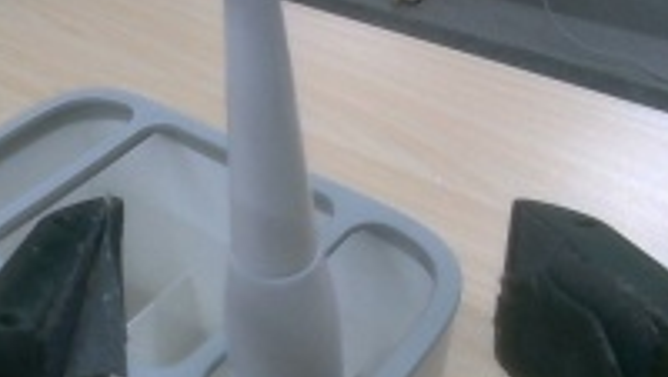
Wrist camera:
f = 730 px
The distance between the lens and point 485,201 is 36.3 cm.
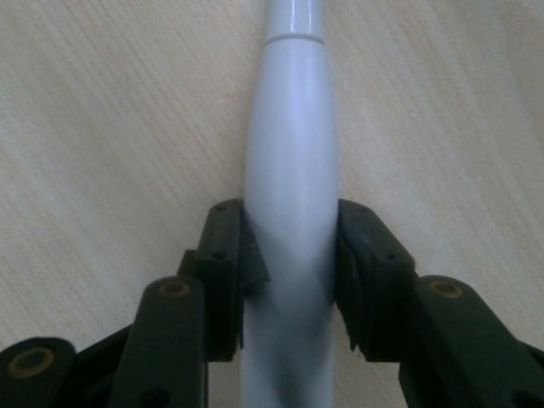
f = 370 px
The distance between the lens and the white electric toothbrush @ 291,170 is 8.4 cm.
